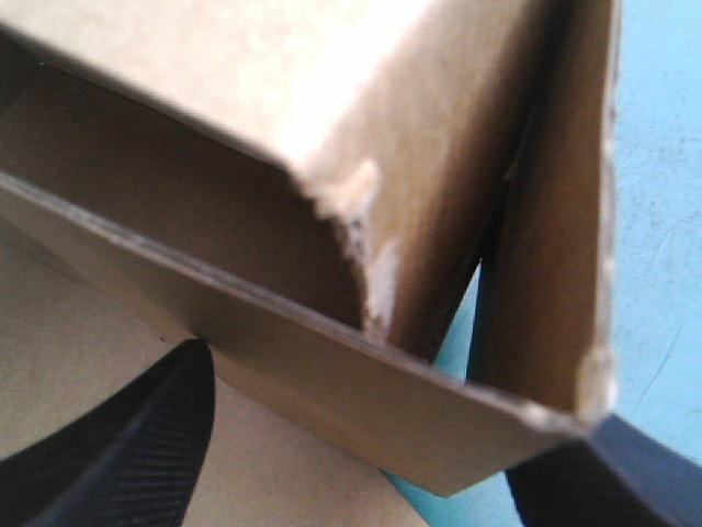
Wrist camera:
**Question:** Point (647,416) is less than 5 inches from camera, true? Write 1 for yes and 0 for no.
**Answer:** 0

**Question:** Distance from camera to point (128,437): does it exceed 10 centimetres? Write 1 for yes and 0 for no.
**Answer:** 0

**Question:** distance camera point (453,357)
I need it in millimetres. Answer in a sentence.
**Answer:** Measured from the camera, point (453,357) is 264 millimetres away.

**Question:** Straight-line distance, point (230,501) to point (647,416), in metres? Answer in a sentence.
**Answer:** A string stretched from point (230,501) to point (647,416) would measure 0.189 metres.

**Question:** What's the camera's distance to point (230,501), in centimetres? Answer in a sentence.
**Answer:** Measured from the camera, point (230,501) is 24.1 centimetres away.

